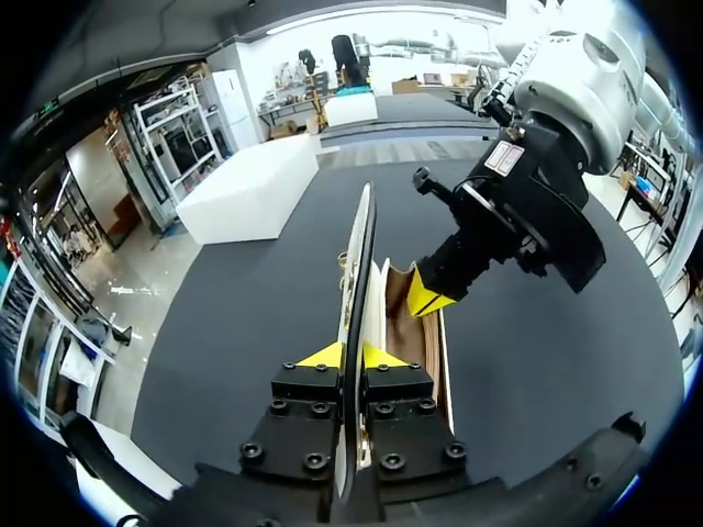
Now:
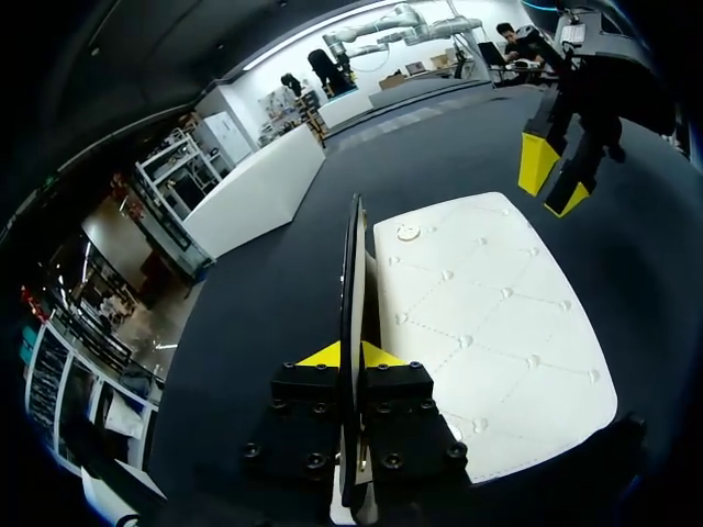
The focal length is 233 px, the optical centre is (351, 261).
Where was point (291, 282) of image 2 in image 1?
[271, 303]
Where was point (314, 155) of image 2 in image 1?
[308, 167]
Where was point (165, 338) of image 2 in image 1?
[122, 283]
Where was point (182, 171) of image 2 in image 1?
[177, 122]
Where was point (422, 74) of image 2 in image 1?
[436, 86]
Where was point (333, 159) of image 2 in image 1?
[324, 174]
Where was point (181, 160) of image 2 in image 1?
[179, 111]
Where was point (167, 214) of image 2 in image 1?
[152, 163]
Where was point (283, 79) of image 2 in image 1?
[301, 54]
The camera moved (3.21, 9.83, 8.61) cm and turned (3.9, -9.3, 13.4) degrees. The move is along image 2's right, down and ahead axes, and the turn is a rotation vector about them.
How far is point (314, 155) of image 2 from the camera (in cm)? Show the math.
Match in image 1: (308, 167)
Lens distortion: too large to triangulate
Depth by eye ≈ 67.9 cm
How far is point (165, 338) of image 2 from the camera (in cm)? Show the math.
Match in image 1: (122, 283)
Lens distortion: too large to triangulate
Depth by eye ≈ 240.1 cm
